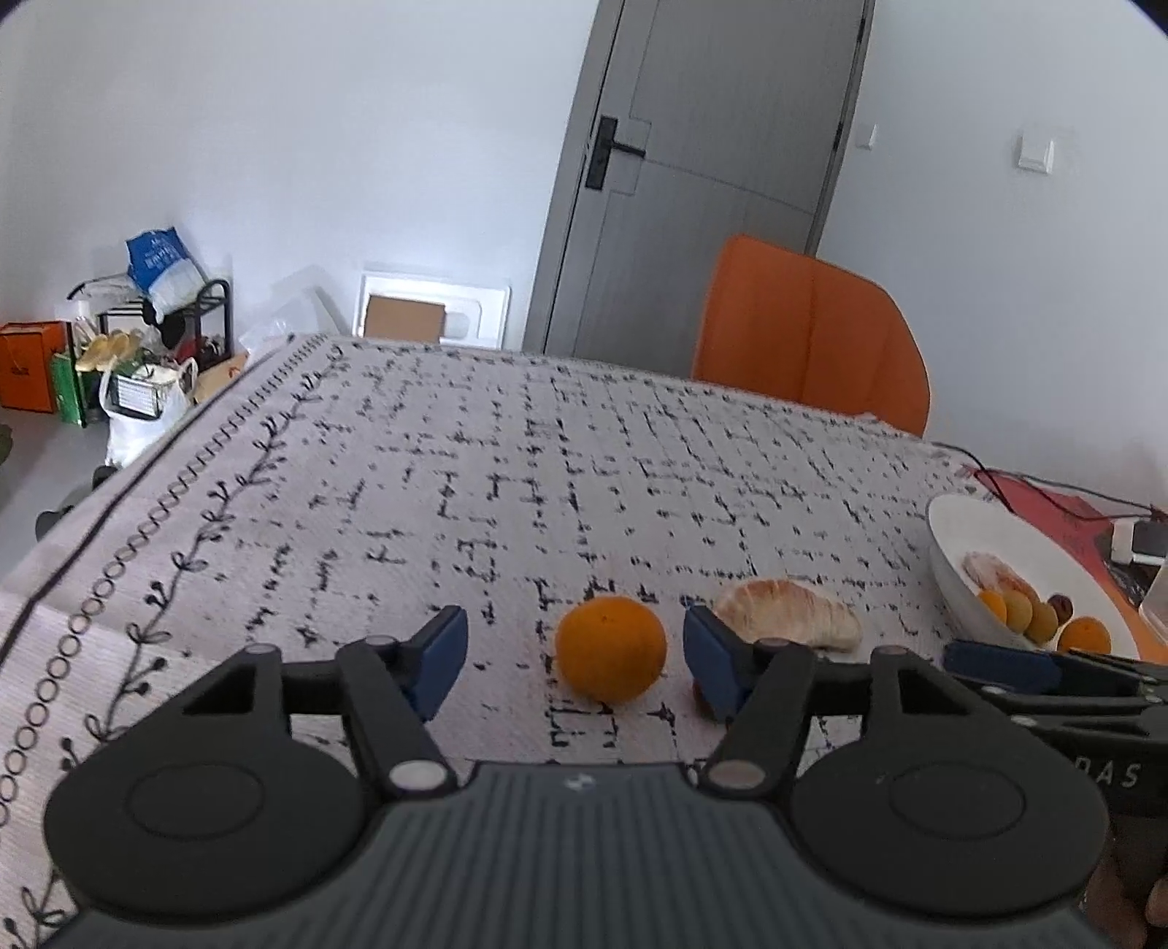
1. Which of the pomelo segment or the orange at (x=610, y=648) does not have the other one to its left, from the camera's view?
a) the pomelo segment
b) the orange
b
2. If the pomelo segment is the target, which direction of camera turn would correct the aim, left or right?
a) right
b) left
a
